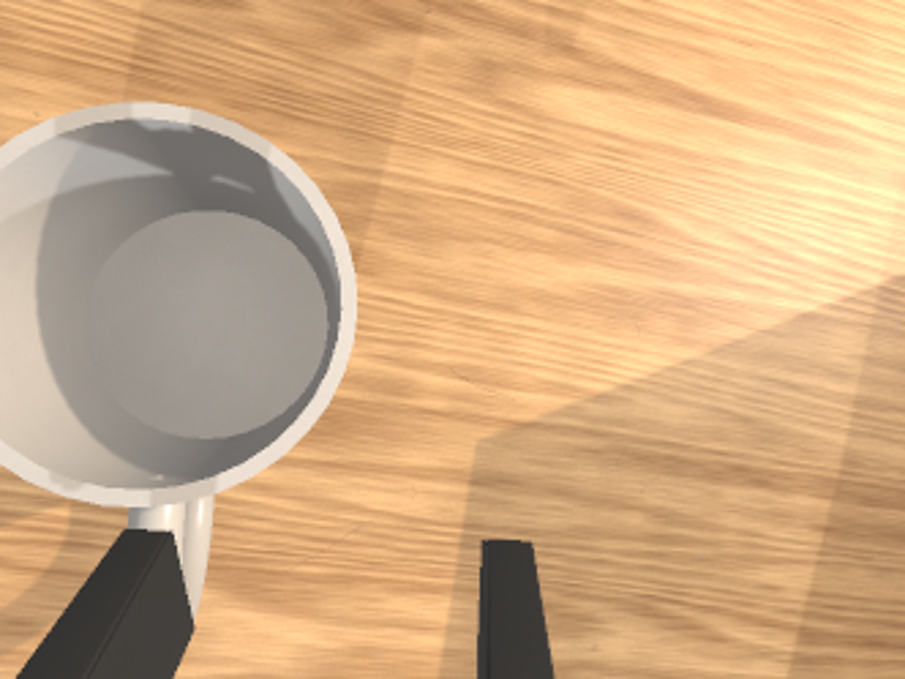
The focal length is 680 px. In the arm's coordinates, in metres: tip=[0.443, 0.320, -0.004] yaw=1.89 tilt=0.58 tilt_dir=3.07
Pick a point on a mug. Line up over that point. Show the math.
Mug: at (137, 312)
Where the gripper would land: (320, 484)
Offset right in the image ≈ -0.052 m
Offset up in the image ≈ 0.049 m
Image right, in the arm's axes = (cos(yaw), sin(yaw)) = (cos(1.89), sin(1.89)) = (-0.314, 0.949)
Image up, in the arm's axes = (-sin(yaw), cos(yaw)) = (-0.949, -0.314)
Move = offset right × image right + offset up × image up = -0.052 × (-0.314, 0.949) + 0.049 × (-0.949, -0.314) = (-0.030, -0.065) m
Target = tip + move = (0.443, 0.320) + (-0.030, -0.065) = (0.413, 0.255) m
Length of the move = √((-0.030)² + (-0.065)²) = 0.072 m
Lined up before the move (within 0.02 m)? 0.072 ≥ 0.02, so no
